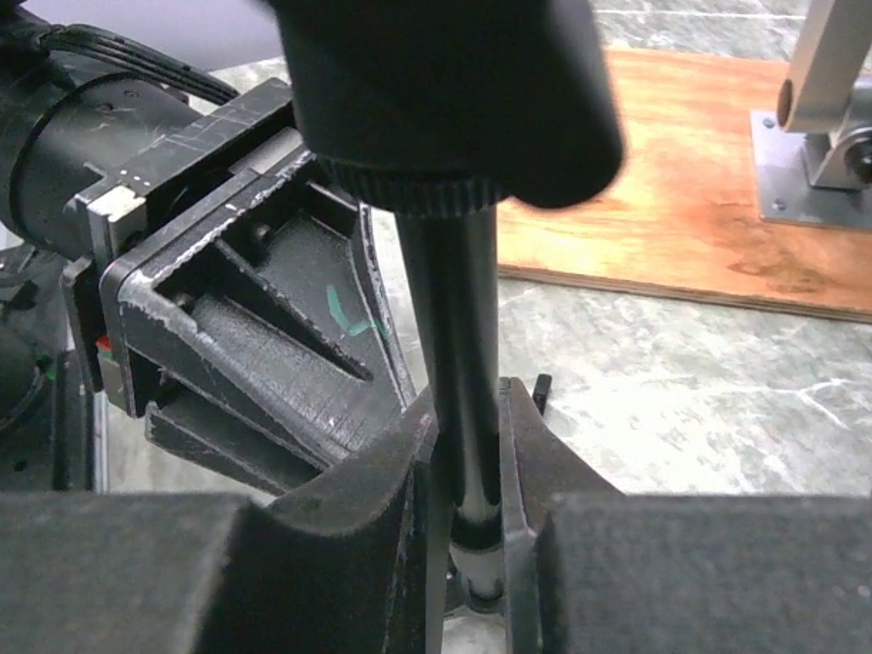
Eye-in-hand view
Q: State the distance between the gripper fingertips and the wooden board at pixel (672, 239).
A: Approximately 262 millimetres.
